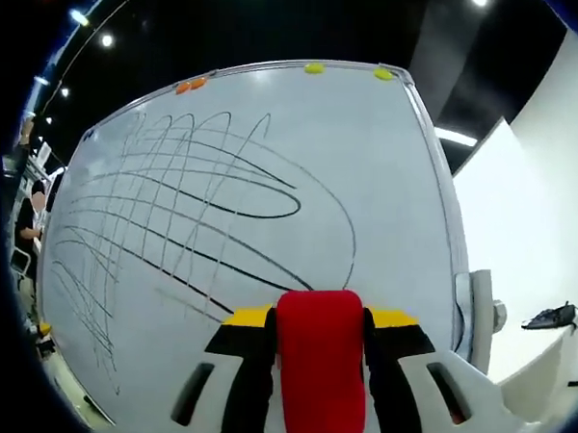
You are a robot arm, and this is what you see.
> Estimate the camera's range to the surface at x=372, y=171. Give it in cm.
About 15.6 cm
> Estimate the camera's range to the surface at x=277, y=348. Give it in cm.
About 8.9 cm
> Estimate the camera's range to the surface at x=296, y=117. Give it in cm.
About 19.1 cm
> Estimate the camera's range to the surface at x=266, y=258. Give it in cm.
About 13.8 cm
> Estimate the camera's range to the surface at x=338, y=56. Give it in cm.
About 106.7 cm
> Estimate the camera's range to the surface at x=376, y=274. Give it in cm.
About 12.4 cm
